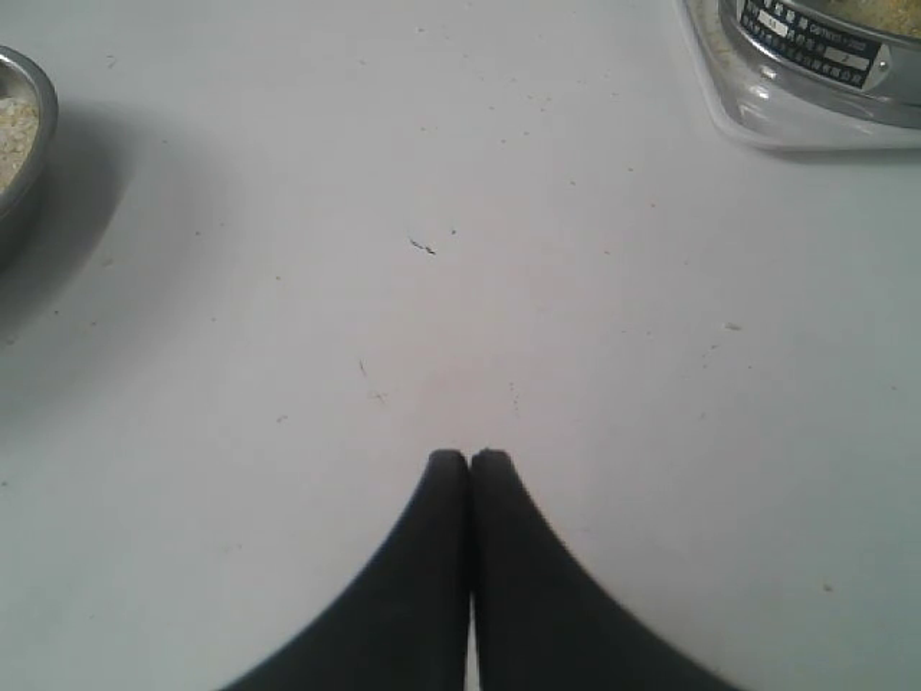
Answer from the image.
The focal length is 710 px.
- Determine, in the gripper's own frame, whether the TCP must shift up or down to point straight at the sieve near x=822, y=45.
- up
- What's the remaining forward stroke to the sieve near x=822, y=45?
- 27.1 centimetres
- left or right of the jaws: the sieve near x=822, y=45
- right
